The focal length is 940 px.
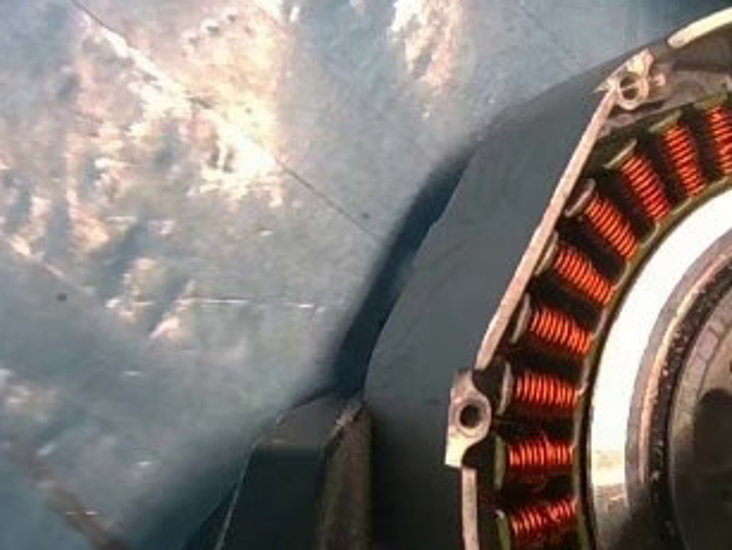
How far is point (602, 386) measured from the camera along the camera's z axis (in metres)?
0.096

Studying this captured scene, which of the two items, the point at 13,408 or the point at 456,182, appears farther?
the point at 456,182

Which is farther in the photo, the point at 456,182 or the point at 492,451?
the point at 456,182

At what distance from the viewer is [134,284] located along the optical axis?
98 mm

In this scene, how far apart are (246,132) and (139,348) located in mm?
26

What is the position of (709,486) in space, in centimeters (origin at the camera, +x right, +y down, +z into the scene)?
(3.7, 2.3, 9.8)

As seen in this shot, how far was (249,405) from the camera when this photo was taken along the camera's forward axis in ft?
0.335

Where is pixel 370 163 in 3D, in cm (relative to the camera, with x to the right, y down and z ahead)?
(0.1, -1.3, 10.9)

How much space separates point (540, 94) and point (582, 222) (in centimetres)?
2.3

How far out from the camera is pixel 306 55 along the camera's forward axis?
0.107 meters

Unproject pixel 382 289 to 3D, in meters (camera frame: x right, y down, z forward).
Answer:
(0.002, 0.002, 0.109)

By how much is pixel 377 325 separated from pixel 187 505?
0.029 m

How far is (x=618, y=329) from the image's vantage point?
0.097 m

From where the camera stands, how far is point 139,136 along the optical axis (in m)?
0.099

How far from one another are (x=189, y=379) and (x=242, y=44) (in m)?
0.036

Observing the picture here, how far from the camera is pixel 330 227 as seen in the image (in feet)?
0.351

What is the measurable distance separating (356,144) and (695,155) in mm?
38

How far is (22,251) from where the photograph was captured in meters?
0.094

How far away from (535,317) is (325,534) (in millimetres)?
32

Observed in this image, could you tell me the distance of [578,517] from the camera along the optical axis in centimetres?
9.5
